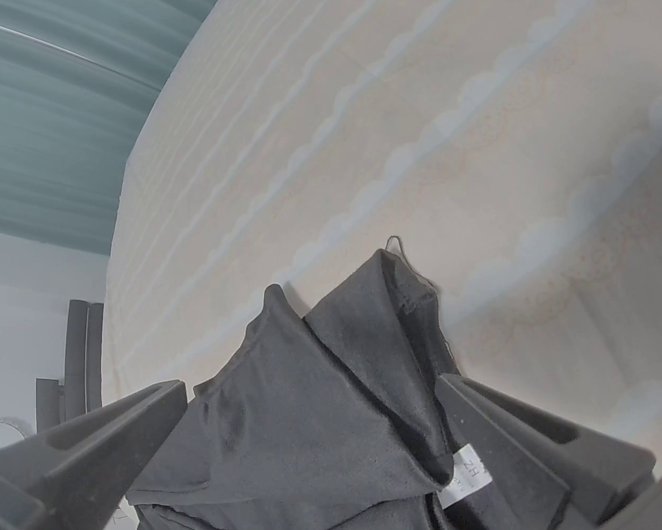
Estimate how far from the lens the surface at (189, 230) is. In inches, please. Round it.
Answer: about 13 inches
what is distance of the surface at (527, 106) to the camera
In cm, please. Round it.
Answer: about 11 centimeters
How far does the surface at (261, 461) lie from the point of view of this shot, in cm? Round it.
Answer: about 18 centimeters
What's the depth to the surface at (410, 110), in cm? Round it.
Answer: about 15 centimeters
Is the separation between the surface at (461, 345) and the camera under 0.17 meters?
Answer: yes
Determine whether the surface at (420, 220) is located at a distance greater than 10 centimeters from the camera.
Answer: yes
